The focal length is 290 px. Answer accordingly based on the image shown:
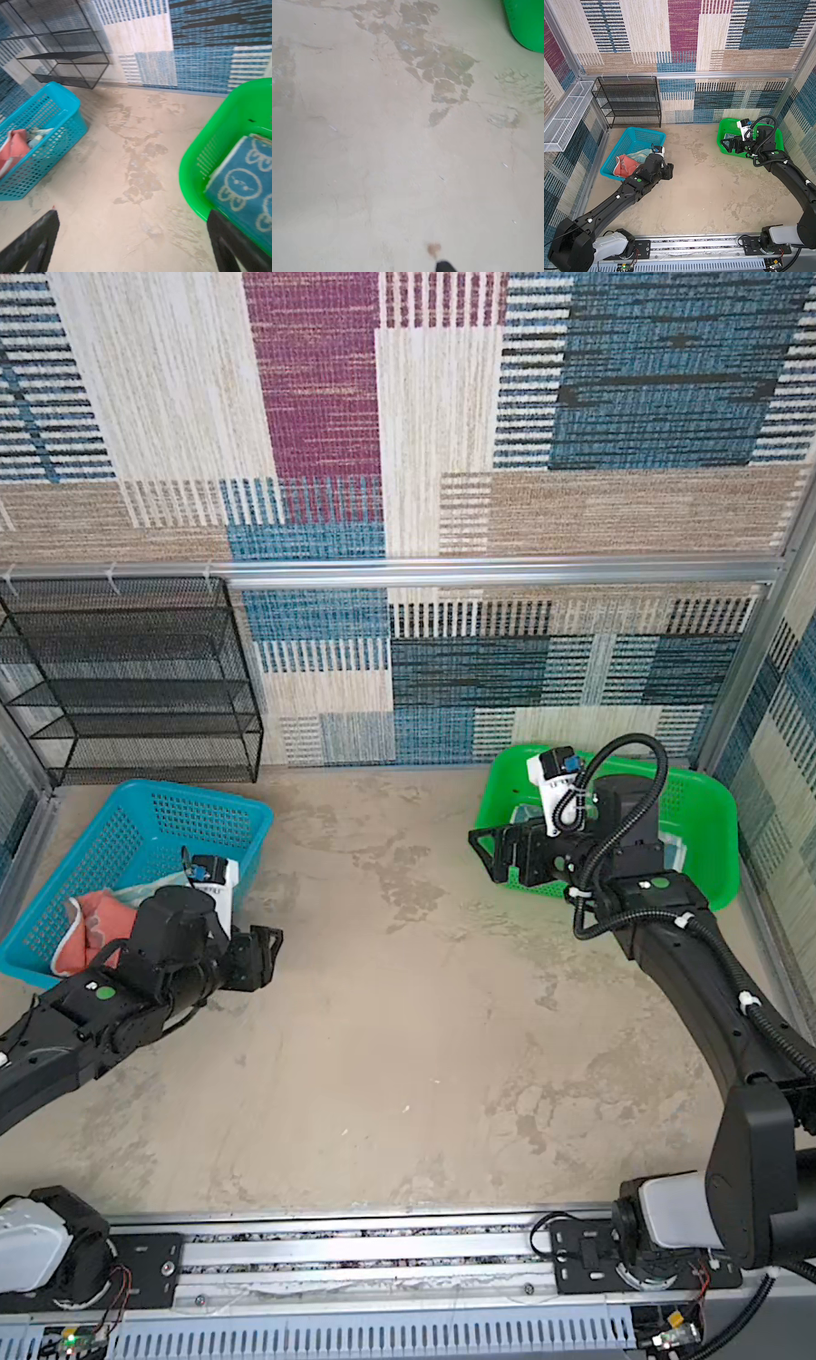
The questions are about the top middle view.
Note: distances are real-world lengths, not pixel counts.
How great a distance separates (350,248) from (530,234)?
18.1 centimetres

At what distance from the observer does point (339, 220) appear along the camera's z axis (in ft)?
0.834

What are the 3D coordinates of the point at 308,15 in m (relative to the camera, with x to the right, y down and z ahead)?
(-0.117, -0.132, 0.305)

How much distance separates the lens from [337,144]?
27.4 cm

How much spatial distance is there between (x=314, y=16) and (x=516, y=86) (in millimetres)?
267

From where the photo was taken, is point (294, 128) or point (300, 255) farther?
point (294, 128)

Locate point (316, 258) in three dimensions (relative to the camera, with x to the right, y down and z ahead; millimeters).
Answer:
(-77, 91, 239)

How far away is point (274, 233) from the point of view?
23.0 cm

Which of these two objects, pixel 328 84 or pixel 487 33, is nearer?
pixel 328 84

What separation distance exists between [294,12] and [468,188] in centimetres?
26.2

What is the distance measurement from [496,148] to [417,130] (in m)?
0.092

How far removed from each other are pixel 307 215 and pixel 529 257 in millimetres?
213

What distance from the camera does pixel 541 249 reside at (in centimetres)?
32.7

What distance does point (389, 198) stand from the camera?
0.912 ft

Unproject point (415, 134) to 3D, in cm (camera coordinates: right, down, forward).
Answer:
(0.4, -0.3, 31.1)

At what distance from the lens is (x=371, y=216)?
26.7 cm

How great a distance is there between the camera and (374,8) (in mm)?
346

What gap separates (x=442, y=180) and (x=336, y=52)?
0.169 meters

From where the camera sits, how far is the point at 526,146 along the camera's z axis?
1.196ft

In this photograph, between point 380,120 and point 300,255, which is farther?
point 380,120

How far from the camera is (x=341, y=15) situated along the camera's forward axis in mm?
323

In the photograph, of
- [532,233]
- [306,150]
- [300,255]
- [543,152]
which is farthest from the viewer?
[543,152]

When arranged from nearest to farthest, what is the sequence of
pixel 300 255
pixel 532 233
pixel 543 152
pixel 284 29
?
pixel 300 255 → pixel 284 29 → pixel 532 233 → pixel 543 152
